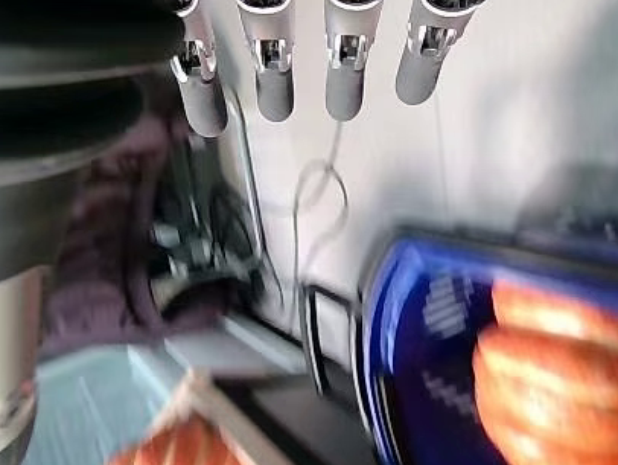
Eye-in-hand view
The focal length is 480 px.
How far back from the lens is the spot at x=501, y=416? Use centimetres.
roughly 41.3 centimetres
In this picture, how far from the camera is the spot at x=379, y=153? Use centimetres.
roughly 88.5 centimetres
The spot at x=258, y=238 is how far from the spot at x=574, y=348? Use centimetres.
roughly 102.1 centimetres
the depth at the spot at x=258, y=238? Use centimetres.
roughly 133.4 centimetres
